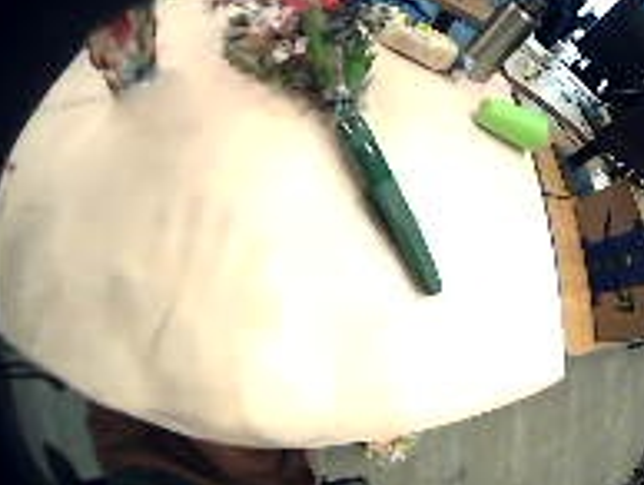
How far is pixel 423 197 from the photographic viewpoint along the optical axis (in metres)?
0.319

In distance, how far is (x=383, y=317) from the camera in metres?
0.259

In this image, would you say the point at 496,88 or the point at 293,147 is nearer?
the point at 293,147

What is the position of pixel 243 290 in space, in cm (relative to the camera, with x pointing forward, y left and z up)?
(24.6, 7.6, -4.5)

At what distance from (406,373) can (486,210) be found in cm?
26.9

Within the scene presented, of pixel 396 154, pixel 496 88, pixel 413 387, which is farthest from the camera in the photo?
pixel 496 88

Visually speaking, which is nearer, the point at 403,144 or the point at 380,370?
the point at 380,370

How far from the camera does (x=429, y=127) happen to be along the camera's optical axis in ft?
1.198

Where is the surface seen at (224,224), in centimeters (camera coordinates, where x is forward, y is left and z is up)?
(26.2, 10.0, 1.9)

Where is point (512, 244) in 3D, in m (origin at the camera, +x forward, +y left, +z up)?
(0.328, -0.294, 0.003)

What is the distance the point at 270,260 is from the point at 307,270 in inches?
1.47

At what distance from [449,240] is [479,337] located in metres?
0.134

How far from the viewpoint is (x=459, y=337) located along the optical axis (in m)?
0.265

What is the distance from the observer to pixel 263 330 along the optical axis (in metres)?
0.239

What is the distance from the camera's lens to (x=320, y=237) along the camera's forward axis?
27.5 cm

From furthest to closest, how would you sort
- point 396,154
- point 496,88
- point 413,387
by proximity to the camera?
point 496,88 → point 396,154 → point 413,387

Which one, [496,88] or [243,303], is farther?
[496,88]

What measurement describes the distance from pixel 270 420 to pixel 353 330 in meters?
0.124

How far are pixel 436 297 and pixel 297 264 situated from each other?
165 mm

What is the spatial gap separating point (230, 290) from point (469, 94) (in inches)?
21.28

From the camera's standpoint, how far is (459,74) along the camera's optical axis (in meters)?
0.439

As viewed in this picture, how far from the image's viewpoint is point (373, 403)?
23.4cm

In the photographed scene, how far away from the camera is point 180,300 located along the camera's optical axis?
0.234 m
